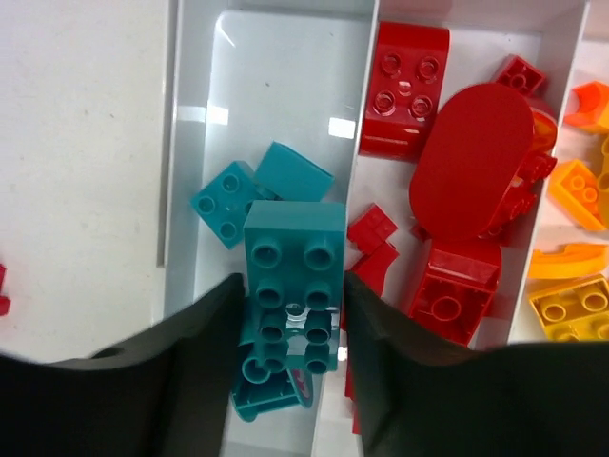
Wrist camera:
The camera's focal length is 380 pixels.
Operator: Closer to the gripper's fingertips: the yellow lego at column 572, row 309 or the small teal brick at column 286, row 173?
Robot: The small teal brick.
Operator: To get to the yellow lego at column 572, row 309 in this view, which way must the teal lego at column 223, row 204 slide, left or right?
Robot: Right.
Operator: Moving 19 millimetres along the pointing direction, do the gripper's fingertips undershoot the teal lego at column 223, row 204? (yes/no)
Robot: Yes.
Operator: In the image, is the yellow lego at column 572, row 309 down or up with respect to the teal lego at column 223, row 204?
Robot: Down.
